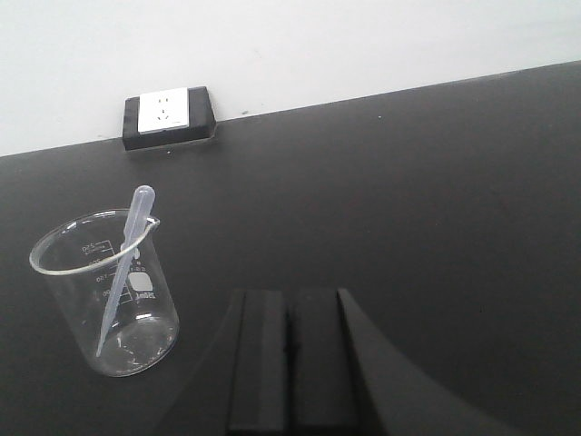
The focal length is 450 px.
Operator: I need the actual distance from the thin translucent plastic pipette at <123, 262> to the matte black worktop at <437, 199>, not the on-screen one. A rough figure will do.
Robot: Approximately 0.33 metres
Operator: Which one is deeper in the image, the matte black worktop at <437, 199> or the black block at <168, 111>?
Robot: The black block
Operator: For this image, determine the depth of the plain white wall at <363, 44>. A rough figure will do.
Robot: Approximately 0.80 metres
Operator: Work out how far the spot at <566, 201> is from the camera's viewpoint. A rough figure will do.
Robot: Approximately 0.44 metres
